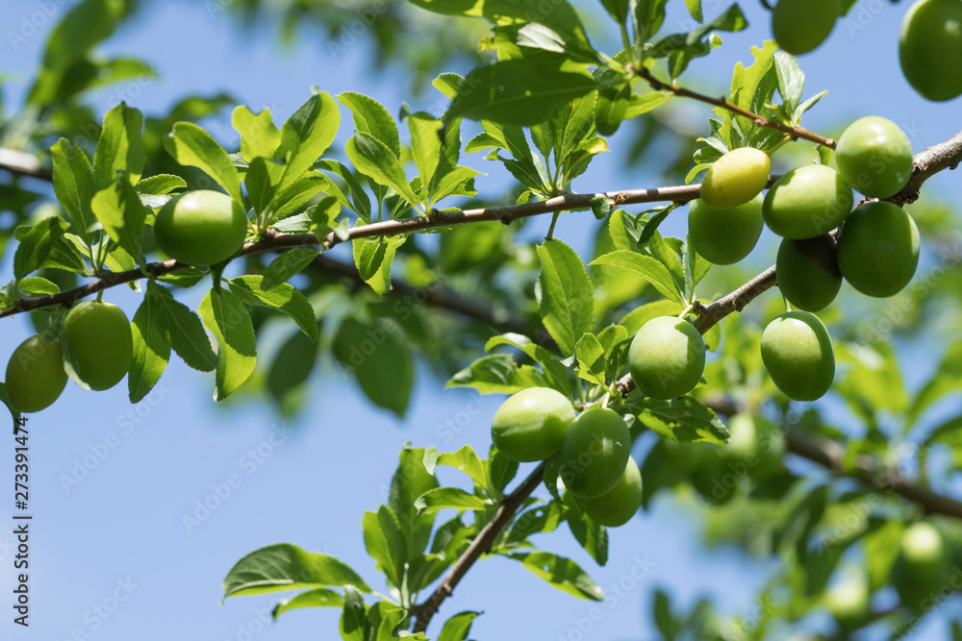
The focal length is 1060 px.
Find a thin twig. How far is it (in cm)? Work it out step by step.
Position in the image: (733, 108)
Opposite edges: (635, 71), (833, 146)
Apparent size = √((833 − 635)² + (146 − 71)²) = 212 px
True size ≈ 6.7 cm
Depth = focal length × true size ÷ apparent size = 1060 × 6.7 ÷ 212 = 33.5 cm
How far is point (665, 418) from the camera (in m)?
0.387
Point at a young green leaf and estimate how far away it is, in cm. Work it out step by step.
Position in the image: (287, 572)
Opposite edges: (227, 574), (354, 572)
Apparent size = √((354 − 227)² + (574 − 572)²) = 127 px
True size ≈ 4.9 cm
Depth = focal length × true size ÷ apparent size = 1060 × 4.9 ÷ 127 = 40.9 cm
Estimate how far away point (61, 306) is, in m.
0.353
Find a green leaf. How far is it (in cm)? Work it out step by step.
Position in the image: (518, 91)
Opposite edges: (452, 103), (594, 84)
Apparent size = √((594 − 452)² + (103 − 84)²) = 143 px
True size ≈ 4.3 cm
Depth = focal length × true size ÷ apparent size = 1060 × 4.3 ÷ 143 = 31.9 cm
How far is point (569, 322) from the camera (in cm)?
40.4
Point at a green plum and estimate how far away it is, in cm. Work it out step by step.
Position in the image: (878, 249)
Opposite edges: (876, 296), (881, 202)
Apparent size = √((881 − 876)² + (296 − 202)²) = 94 px
True size ≈ 2.9 cm
Depth = focal length × true size ÷ apparent size = 1060 × 2.9 ÷ 94 = 32.7 cm
